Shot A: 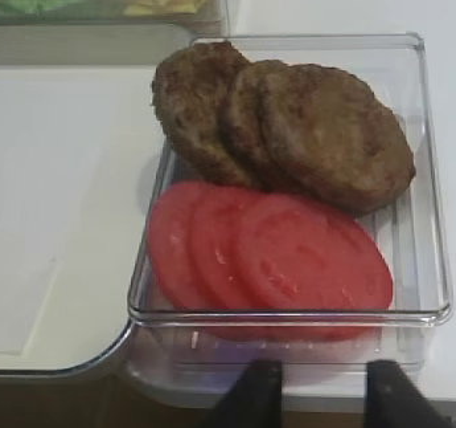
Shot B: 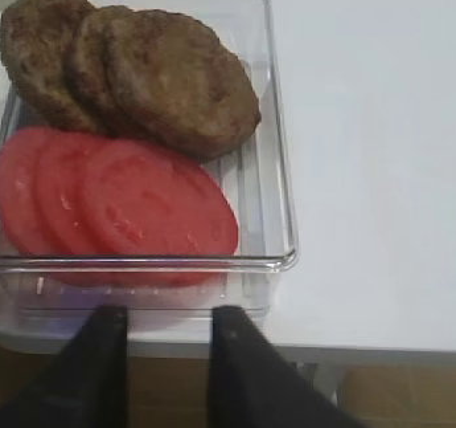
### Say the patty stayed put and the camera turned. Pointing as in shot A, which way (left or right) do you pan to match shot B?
Right

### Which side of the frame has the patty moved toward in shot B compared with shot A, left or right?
Left

